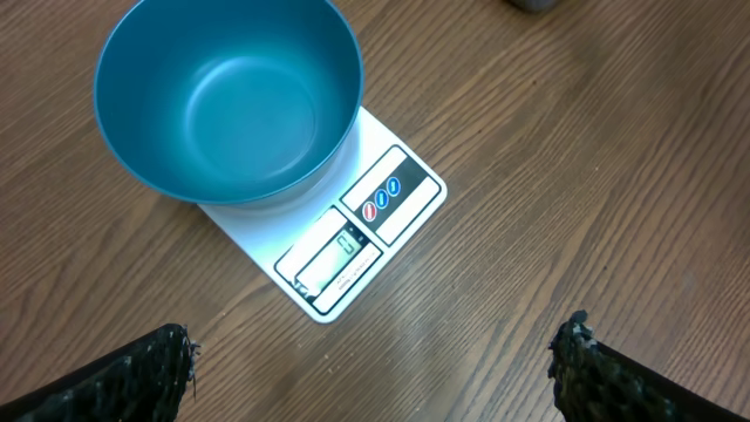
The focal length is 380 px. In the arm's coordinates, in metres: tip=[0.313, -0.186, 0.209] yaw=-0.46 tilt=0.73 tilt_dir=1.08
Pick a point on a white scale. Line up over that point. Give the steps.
White scale: at (321, 239)
Where the gripper would land: (366, 326)
Gap right in the image ≈ -0.036 m
Gap up in the image ≈ 0.066 m
Image right, in the arm's axes = (cos(yaw), sin(yaw)) = (cos(-0.46), sin(-0.46)) = (0.896, -0.444)
Image up, in the arm's axes = (-sin(yaw), cos(yaw)) = (0.444, 0.896)
Move = gap right · image right + gap up · image up = -0.036 · (0.896, -0.444) + 0.066 · (0.444, 0.896) = (-0.003, 0.075) m
Target = tip + move = (0.313, -0.186) + (-0.003, 0.075) = (0.310, -0.111) m
Length of the move = √((-0.003)² + 0.075²) = 0.075 m
Lined up to begin with (within 0.02 m)? 0.075 ≥ 0.02, so no
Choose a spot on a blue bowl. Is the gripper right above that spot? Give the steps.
Blue bowl: at (230, 81)
Where the gripper would land: (366, 326)
Gap right in the image ≈ -0.112 m
Gap up in the image ≈ 0.189 m
Image right, in the arm's axes = (cos(yaw), sin(yaw)) = (cos(-0.46), sin(-0.46)) = (0.896, -0.444)
Image up, in the arm's axes = (-sin(yaw), cos(yaw)) = (0.444, 0.896)
Move = gap right · image right + gap up · image up = -0.112 · (0.896, -0.444) + 0.189 · (0.444, 0.896) = (-0.016, 0.219) m
Target = tip + move = (0.313, -0.186) + (-0.016, 0.219) = (0.297, 0.033) m
Length of the move = √((-0.016)² + 0.219²) = 0.220 m
Lined up (within 0.02 m)? 0.220 ≥ 0.02, so no
